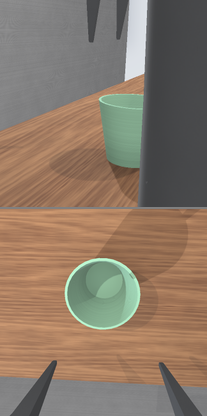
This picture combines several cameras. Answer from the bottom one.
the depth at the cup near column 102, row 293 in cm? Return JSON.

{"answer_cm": 29.4}

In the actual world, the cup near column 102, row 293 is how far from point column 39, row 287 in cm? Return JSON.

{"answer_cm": 10.2}

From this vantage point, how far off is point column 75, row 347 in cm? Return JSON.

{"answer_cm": 34.5}

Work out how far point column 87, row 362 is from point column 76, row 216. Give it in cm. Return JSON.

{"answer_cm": 25.2}

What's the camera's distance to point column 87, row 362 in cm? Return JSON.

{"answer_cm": 35.9}

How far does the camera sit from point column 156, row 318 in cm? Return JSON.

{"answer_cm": 31.3}

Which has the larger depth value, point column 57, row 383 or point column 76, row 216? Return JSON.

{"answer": "point column 57, row 383"}

